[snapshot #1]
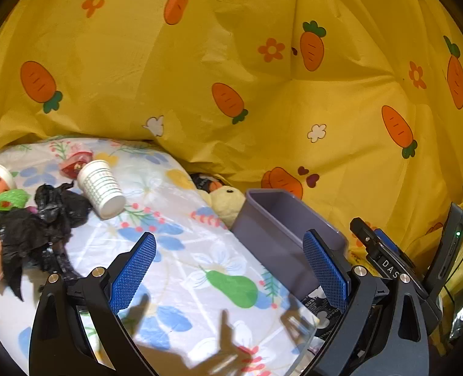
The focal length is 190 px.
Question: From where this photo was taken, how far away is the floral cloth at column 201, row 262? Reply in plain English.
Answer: I'd say 264 mm.

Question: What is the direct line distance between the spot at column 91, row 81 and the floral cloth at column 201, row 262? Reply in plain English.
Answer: Roughly 420 mm.

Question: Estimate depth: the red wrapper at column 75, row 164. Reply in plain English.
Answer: About 249 mm.

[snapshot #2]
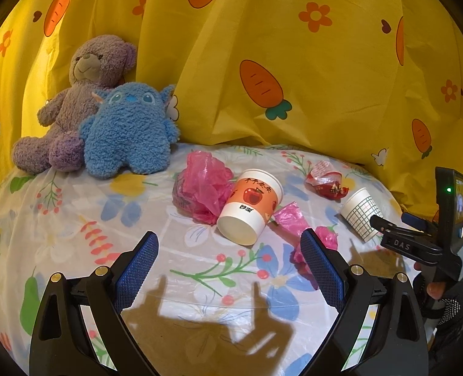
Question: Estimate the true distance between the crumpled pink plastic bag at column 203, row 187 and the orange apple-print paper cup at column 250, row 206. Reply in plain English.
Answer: roughly 58 mm

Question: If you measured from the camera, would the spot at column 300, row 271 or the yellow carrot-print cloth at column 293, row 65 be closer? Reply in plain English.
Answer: The spot at column 300, row 271 is in front.

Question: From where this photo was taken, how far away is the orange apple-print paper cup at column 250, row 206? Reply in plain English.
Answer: Somewhere near 206 mm.

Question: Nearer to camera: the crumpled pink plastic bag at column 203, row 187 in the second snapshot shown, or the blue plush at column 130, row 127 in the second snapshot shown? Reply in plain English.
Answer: The crumpled pink plastic bag, I think.

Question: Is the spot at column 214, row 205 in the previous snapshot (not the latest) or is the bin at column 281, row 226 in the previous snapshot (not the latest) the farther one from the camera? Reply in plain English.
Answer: Probably the spot at column 214, row 205 in the previous snapshot (not the latest).

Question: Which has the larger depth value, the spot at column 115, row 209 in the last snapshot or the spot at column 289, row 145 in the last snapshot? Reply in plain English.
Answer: The spot at column 289, row 145 in the last snapshot lies farther out.

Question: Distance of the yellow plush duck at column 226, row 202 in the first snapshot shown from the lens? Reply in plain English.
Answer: That's 500 mm.

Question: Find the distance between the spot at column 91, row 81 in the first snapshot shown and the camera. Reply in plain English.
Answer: Its depth is about 258 mm.

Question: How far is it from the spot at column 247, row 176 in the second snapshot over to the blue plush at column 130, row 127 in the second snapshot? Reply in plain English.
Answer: 211 mm

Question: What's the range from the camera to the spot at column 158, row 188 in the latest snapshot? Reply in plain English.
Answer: Looks like 281 mm.

